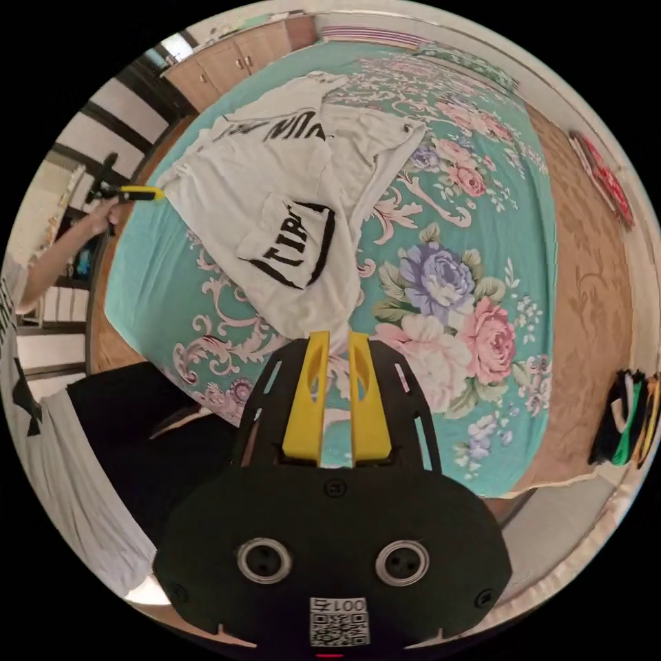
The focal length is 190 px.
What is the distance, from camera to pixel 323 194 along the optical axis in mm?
270

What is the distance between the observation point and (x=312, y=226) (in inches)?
10.73

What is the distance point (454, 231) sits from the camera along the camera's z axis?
0.250 meters

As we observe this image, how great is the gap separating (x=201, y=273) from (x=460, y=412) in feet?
1.651

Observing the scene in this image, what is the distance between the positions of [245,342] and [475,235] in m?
0.416

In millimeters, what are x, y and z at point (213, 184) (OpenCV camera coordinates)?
(-264, -334, 300)

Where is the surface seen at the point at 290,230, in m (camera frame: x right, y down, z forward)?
(-0.067, -0.168, 0.276)

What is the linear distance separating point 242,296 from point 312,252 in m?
0.130

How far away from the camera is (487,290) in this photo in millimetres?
247

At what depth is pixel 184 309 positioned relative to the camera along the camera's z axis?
0.299 m

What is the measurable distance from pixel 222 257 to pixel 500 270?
482mm

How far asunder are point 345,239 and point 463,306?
0.204 metres

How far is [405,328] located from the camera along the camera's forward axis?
260 millimetres

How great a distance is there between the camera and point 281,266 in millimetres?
276

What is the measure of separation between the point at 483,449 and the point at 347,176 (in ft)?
1.736

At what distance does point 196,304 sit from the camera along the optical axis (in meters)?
0.295

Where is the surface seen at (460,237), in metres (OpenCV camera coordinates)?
(0.207, -0.160, 0.249)

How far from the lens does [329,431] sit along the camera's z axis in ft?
0.868
